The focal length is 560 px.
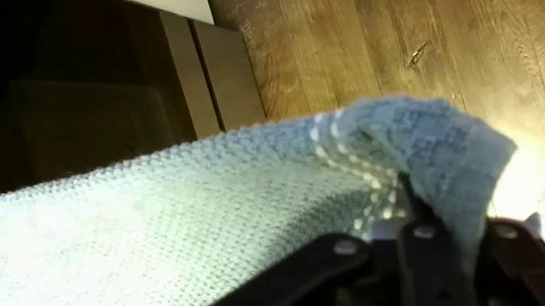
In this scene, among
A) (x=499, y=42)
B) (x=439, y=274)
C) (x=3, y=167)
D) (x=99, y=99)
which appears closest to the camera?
(x=439, y=274)

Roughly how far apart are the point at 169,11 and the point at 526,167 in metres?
0.734

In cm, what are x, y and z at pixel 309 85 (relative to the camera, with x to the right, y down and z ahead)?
(7.9, -14.3, 119.5)

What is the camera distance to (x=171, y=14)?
0.940 metres

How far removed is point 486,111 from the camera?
1093mm

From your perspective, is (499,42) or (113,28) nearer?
(113,28)

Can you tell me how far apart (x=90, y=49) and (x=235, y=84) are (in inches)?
16.52

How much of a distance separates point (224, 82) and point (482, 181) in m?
0.945

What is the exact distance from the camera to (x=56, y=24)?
2.175 feet

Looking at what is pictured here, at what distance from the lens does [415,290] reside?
9.8 cm

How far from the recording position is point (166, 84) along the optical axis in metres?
0.855

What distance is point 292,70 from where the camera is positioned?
3.943 feet

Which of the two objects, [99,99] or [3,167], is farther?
[99,99]

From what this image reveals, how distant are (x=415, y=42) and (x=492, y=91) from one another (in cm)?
18.3

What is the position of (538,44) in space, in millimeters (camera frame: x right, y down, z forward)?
(516, -212, 1050)

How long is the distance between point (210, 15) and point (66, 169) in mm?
593

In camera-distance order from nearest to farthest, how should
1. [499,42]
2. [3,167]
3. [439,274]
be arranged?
[439,274] → [3,167] → [499,42]

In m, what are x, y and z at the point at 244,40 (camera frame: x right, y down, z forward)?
(-0.057, -0.241, 1.222)

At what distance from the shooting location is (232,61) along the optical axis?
3.669 feet

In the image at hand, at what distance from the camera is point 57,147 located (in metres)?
0.607

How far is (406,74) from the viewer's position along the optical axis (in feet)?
3.716

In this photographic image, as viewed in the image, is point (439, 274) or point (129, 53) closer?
point (439, 274)

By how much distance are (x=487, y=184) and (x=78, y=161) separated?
0.561 metres
